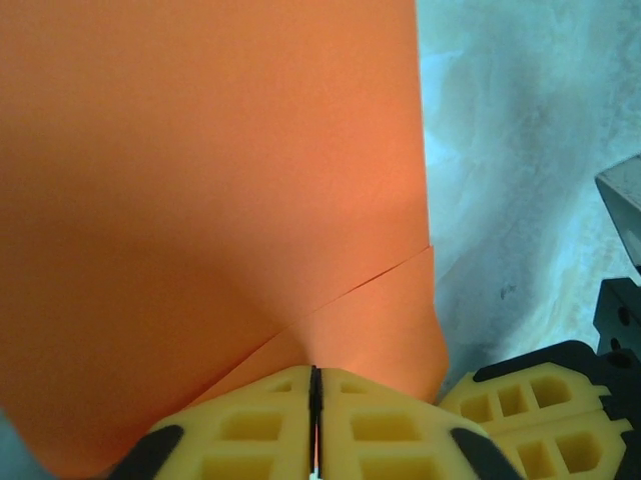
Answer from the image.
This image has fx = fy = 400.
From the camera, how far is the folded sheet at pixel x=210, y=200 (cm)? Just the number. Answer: 6.9
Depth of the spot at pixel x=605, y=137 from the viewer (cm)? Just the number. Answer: 21.6
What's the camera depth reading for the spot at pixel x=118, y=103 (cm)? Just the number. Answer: 5.6
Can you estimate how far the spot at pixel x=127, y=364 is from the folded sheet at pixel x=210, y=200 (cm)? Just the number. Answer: 3.1
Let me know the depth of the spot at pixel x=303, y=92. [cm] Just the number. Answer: 7.7
